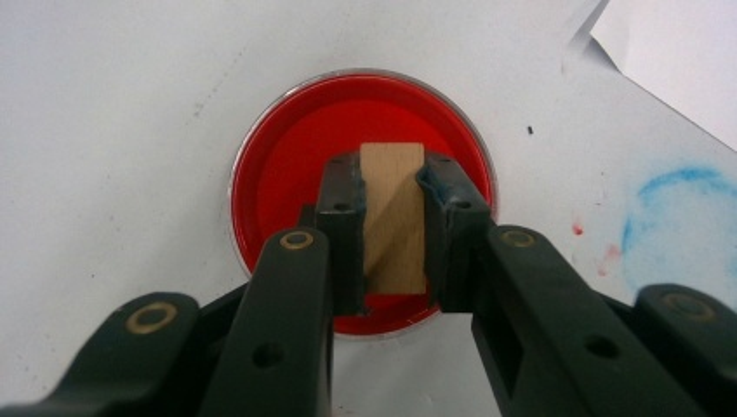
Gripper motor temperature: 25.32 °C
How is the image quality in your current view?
Slightly soft and grainy, with dull lighting.
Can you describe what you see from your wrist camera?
My dark gripper is holding a light wooden block above a round dish with a red inside. The dish sits on a whitish surface with a blue ring-shaped stain and a few red smudges on the right. A piece of white paper is in the top right corner.
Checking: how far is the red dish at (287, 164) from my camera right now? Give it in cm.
Roughly 11.3 cm.
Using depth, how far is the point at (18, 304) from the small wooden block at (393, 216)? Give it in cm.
Roughly 13.4 cm.
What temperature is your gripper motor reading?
My gripper motor reads 25.32 °C.
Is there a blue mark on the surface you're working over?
Yes, there is.
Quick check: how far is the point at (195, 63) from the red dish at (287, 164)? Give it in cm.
Roughly 5.2 cm.
